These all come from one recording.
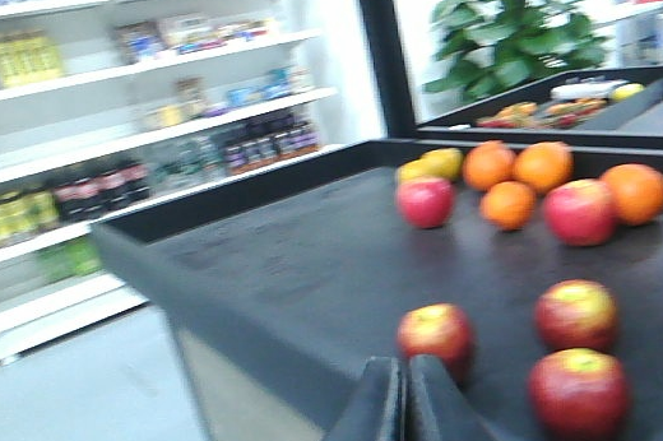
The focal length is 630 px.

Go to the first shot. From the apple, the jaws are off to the left as seen in the photo.
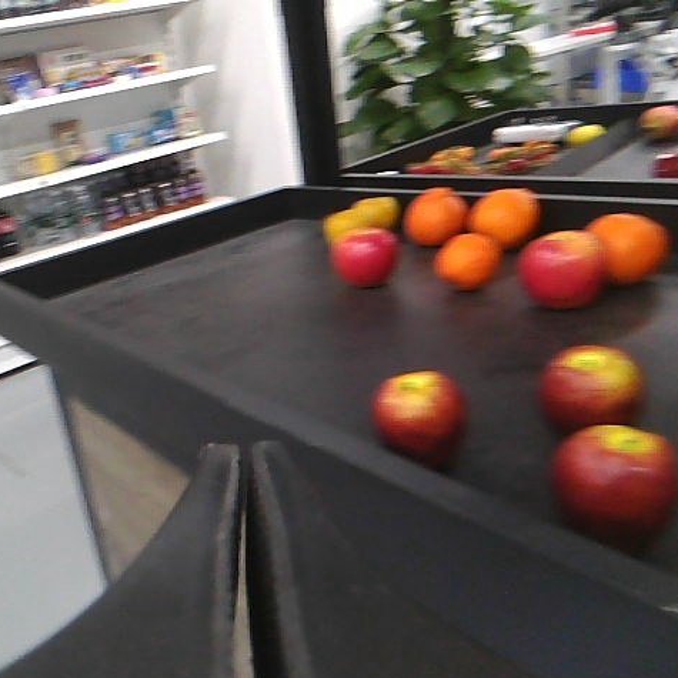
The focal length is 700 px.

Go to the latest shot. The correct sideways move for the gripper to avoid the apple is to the left.
